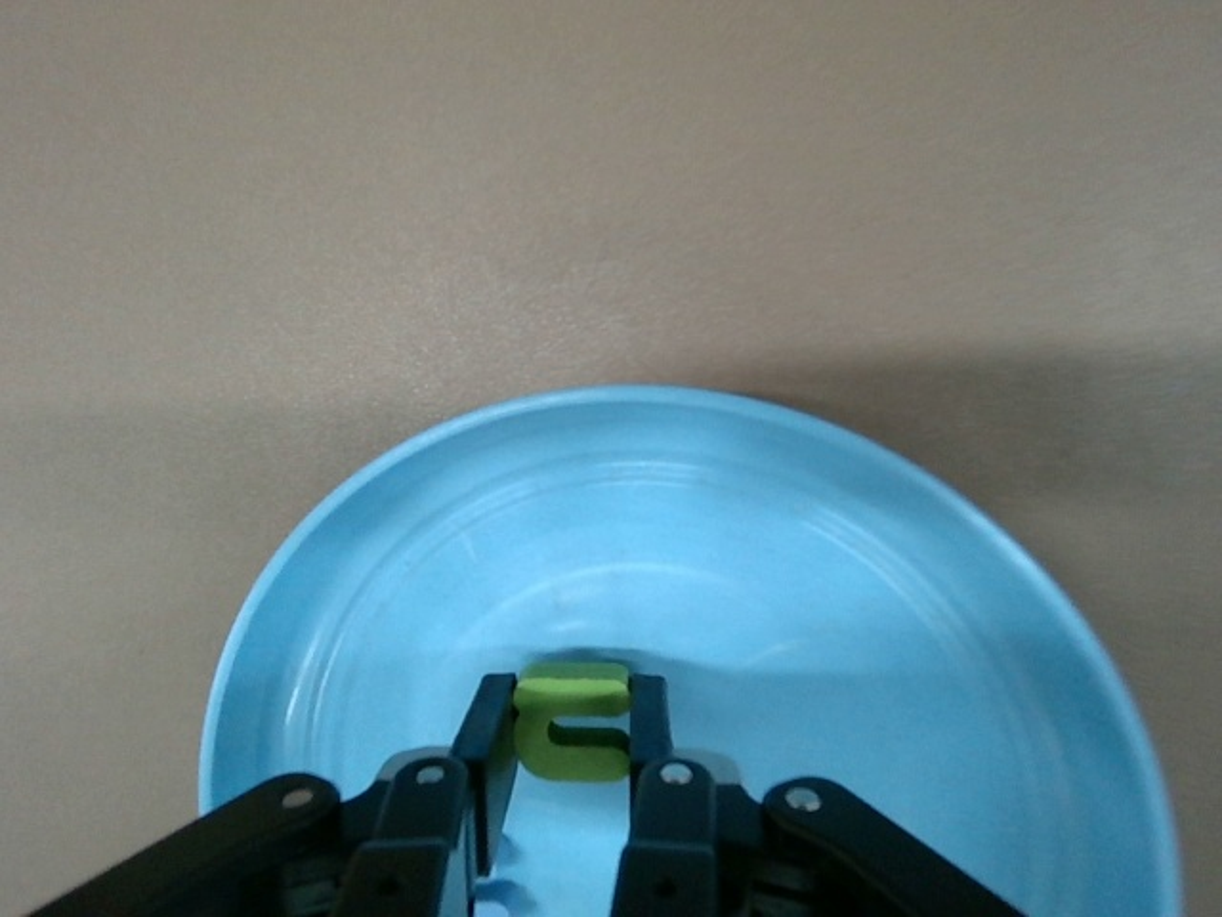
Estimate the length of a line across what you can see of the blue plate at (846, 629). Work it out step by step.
Real size ~ 16.8 cm
Edge pixels: (261, 577), (1121, 684)
Apparent size = sqrt((1121 - 261)**2 + (684 - 577)**2) = 867 px
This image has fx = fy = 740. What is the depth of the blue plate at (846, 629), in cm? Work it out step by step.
Depth = focal length * real size / apparent size = 740 * 16.8 / 867 = 14.3 cm
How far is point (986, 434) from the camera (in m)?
0.15
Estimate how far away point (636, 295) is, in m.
0.16
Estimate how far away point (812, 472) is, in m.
0.14
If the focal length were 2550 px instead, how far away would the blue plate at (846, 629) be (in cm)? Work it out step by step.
Depth = focal length * real size / apparent size = 2550 * 16.8 / 867 = 49.4 cm
